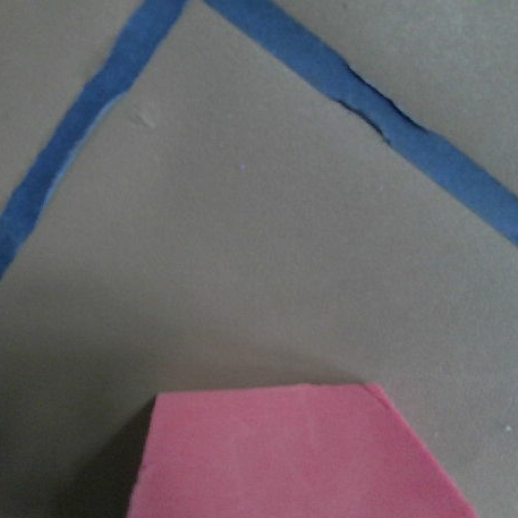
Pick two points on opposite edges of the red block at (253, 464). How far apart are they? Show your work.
Physical size ≈ 6.2 cm
Opposite edges: (141, 464), (439, 464)
Size in pixels = 439 − 141 = 298 px
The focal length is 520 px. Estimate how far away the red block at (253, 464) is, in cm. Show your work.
Distance = focal length × physical size / size in pixels = 520 × 6.2 / 298 = 10.8 cm
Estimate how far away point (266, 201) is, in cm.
13.8
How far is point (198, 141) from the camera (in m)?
0.135
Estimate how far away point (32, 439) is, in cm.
15.0
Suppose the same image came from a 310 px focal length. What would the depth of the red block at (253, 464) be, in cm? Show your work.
Distance = focal length × physical size / size in pixels = 310 × 6.2 / 298 = 6.4 cm
